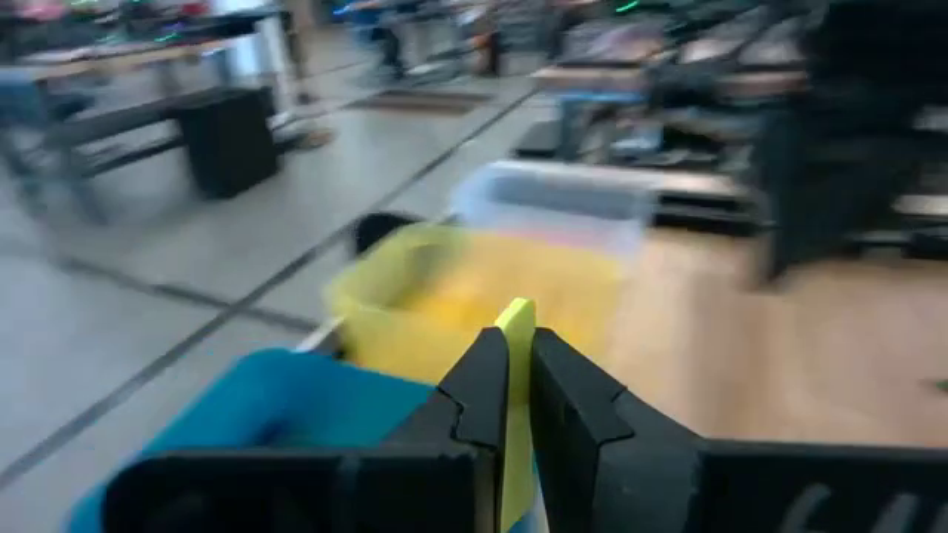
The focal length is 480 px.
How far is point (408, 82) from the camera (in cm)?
545.1
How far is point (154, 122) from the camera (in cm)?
300.1
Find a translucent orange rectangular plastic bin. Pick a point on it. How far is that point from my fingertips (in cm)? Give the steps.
Where the fingertips would meet: pixel (521, 354), depth ≈ 11.0 cm
Translucent orange rectangular plastic bin: pixel (430, 289), depth ≈ 43.6 cm
Forward = object depth - fingertip depth = 43.6 - 11.0 = 32.6 cm
Right of the fingertips ≈ -5.3 cm
Down from the fingertips ≈ -0.2 cm
Total distance = sqrt(forward^2 + right^2 + down^2) = sqrt(32.6^2 + (-5.3)^2 + (-0.2)^2) = 33.0 cm
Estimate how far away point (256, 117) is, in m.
3.108
